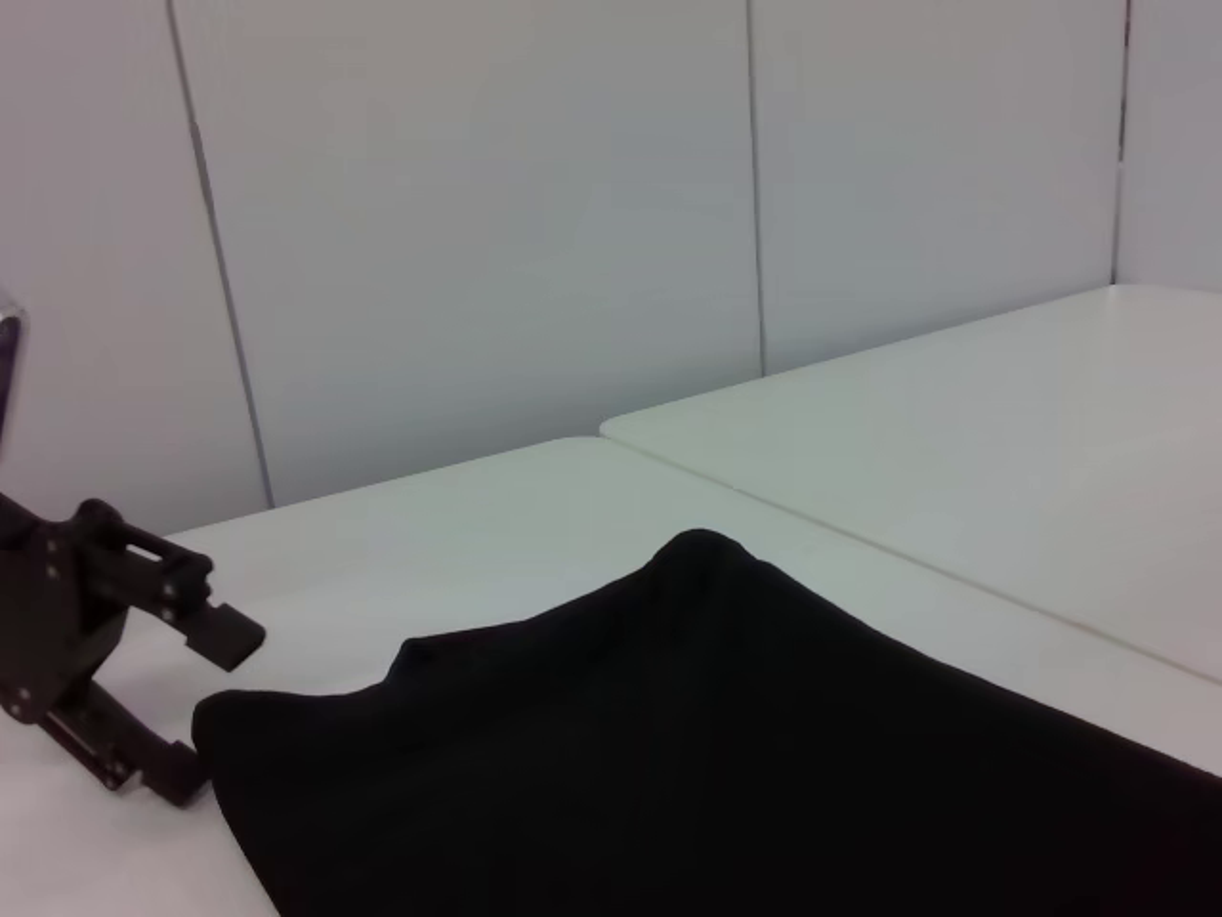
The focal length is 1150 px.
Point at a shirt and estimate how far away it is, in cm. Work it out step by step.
Pixel: (764, 765)
Endpoints: (193, 723), (1089, 723)
Apparent size = 1089 - 193 = 896 px
Actual size ≈ 33.4 cm
Depth = focal length × actual size / apparent size = 1150 × 33.4 / 896 = 42.9 cm
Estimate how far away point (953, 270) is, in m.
0.998
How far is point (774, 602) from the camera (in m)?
0.523
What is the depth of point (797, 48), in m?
0.867
